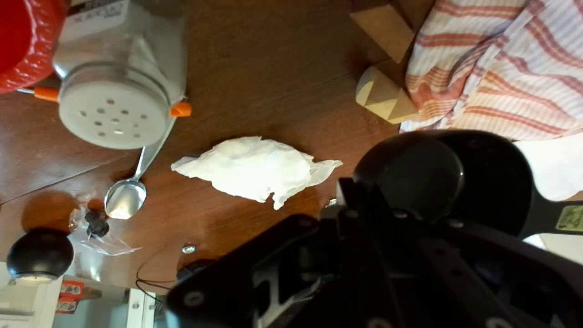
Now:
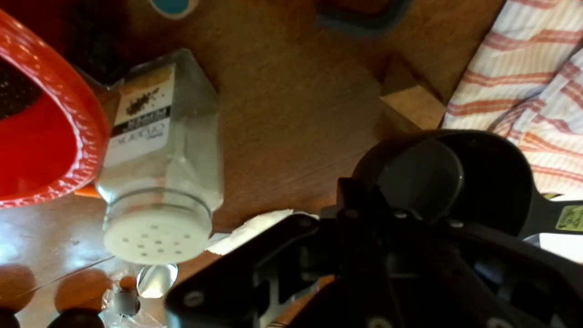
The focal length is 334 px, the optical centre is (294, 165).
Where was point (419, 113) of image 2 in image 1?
[388, 36]
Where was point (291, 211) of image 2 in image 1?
[260, 139]
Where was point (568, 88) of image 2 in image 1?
[531, 24]
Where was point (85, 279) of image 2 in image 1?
[51, 197]
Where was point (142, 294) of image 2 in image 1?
[110, 214]
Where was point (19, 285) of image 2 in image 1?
out of view
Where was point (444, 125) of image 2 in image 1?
[413, 57]
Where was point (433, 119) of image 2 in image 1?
[401, 44]
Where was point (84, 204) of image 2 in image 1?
[46, 112]
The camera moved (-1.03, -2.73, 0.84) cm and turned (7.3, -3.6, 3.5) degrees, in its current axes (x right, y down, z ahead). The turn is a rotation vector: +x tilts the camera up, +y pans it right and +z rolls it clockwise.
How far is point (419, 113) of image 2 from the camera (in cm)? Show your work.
Same point in image 1: (388, 36)
Lens distortion: small
Without the rotation = (388, 36) rotated by (-7.3, 3.6, -3.5) degrees = (400, 75)
Parallax in y = 75 - 113 = -38 px
Pixels from centre = 75 - 165 = -90 px
Depth = (focal length * move down - pixels from centre * move ahead) / parallax = (334 * (-2.73) - (-90) * 0.84) / (-38) = (-911.82 - (-75.6)) / (-38) = -836.22 / (-38) = 22.0 cm
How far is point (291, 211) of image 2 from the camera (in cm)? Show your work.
Same point in image 1: (260, 139)
Lens distortion: small
Without the rotation = (260, 139) rotated by (-7.3, 3.6, -3.5) degrees = (281, 183)
Parallax in y = 183 - 211 = -28 px
Pixels from centre = 183 - 165 = 18 px
Depth = (focal length * move down - pixels from centre * move ahead) / parallax = (334 * (-2.73) - 18 * 0.84) / (-28) = (-911.82 - 15.12) / (-28) = -926.94 / (-28) = 33.1 cm
